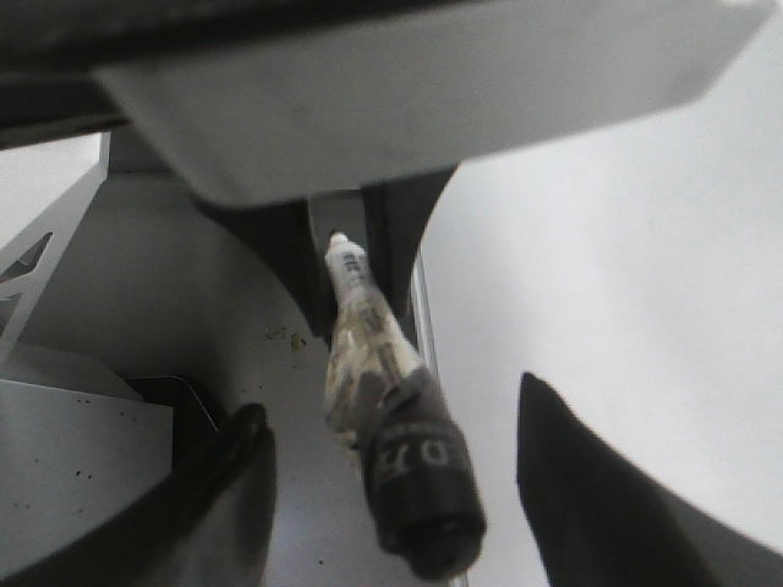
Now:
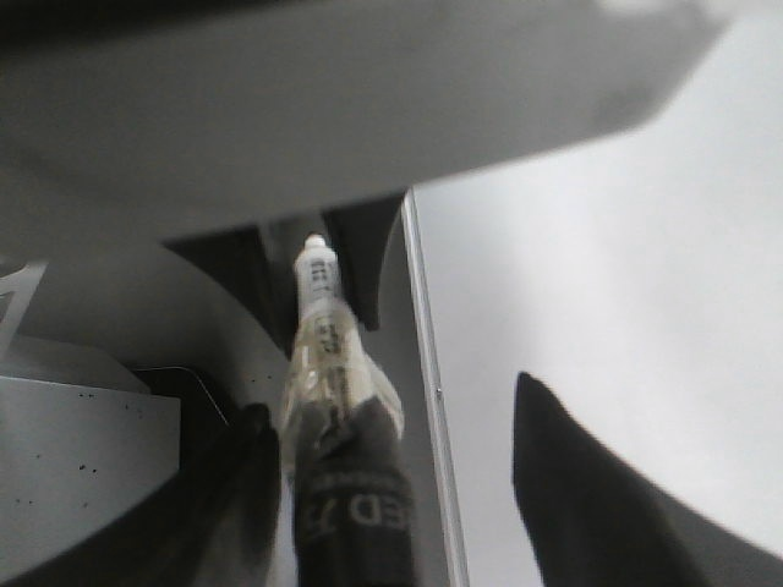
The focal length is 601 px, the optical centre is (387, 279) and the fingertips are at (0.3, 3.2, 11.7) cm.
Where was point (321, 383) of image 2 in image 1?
[372, 356]
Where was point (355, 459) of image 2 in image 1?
[420, 411]
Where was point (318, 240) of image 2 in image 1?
[342, 237]
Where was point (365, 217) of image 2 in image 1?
[409, 205]
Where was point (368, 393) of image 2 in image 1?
[414, 364]
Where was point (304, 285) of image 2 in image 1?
[338, 275]
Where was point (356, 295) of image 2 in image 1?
[390, 283]
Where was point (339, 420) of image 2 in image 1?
[397, 383]
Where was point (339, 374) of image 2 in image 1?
[387, 348]
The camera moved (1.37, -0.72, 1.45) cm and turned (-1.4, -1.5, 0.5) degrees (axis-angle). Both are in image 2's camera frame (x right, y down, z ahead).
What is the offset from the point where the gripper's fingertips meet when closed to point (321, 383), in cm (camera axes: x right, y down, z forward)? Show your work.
Same point in image 1: (372, 356)
Lens distortion: small
Without the rotation = (372, 356) rotated by (1.4, 1.5, -0.5) degrees = (388, 341)
Parallax in x = 388 - 321 = 67 px
Pixels from centre = 388 - 387 = 1 px
Depth = (focal length * move right - pixels from centre * move ahead) / parallax = (601 * 1.37 - 1 * 1.45) / 67 = (823.37 - 1.45) / 67 = 821.92 / 67 = 12.3 cm
Right of the camera = (x - centre x) * depth / focal length = (321 - 387) * 12.3 / 601 = -1.4 cm
Down from the camera = (y - centre y) * depth / focal length = (383 - 279) * 12.3 / 601 = 2.1 cm
Offset = (right, down, depth) - fingertips = (-1.4, 2.1, 12.3) - (0.3, 3.2, 11.7) = (-1.7, -1.1, 0.6) cm
Would closing now pinch that exact spot? maybe
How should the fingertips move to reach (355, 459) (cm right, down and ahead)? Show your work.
Same point in image 1: (420, 411)
Lens distortion: small
Without the rotation = (420, 411) rotated by (1.4, 1.5, -0.5) degrees = (437, 396)
Parallax in x = 437 - 355 = 82 px
Pixels from centre = 437 - 387 = 50 px
Depth = (focal length * move right - pixels from centre * move ahead) / parallax = (601 * 1.37 - 50 * 1.45) / 82 = (823.37 - 72.5) / 82 = 750.87 / 82 = 9.2 cm
Right of the camera = (x - centre x) * depth / focal length = (355 - 387) * 9.2 / 601 = -0.5 cm
Down from the camera = (y - centre y) * depth / focal length = (459 - 279) * 9.2 / 601 = 2.8 cm
Offset = (right, down, depth) - fingertips = (-0.5, 2.8, 9.2) - (0.3, 3.2, 11.7) = (-0.8, -0.4, -2.5) cm
Would closing now pinch that exact spot? maybe
